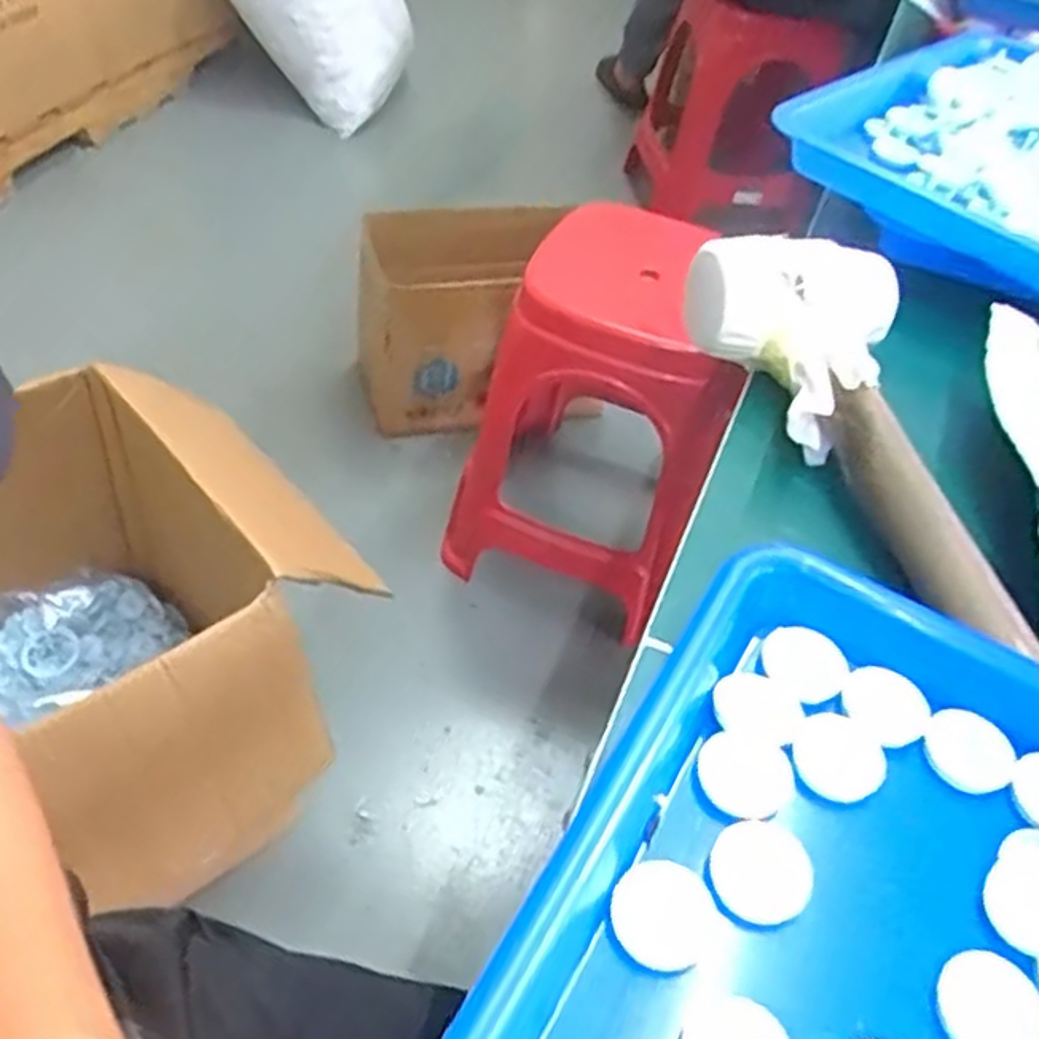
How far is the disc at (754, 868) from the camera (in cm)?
30.6
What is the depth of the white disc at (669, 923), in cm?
29.5
